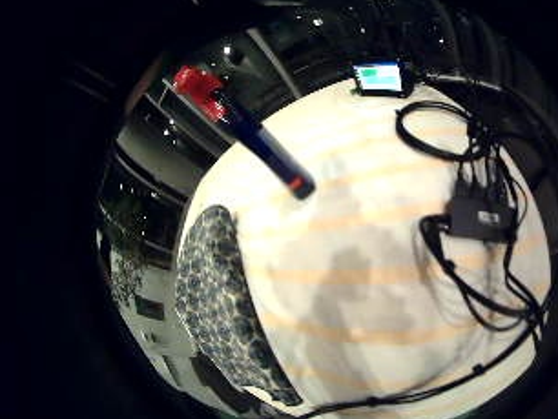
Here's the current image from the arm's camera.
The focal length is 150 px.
Okay, how far behind pixel (x=338, y=286) does pixel (x=299, y=173) sit? [cm]
=> ~5.0 centimeters
Work out how far pixel (x=414, y=143) is from the camera's viewpoint. [cm]
=> ~11.7 centimeters
Depth-wise, pixel (x=374, y=90) or pixel (x=349, y=308): which comes first?
=> pixel (x=349, y=308)
From where the camera is, is pixel (x=354, y=317) the more distant one compared to pixel (x=258, y=330)? True or false?
=> false
From pixel (x=258, y=330), how far is pixel (x=414, y=143)? [cm]
=> ~32.3 centimeters
How distant is pixel (x=299, y=173) from pixel (x=338, y=286)? [cm]
=> ~14.1 centimeters
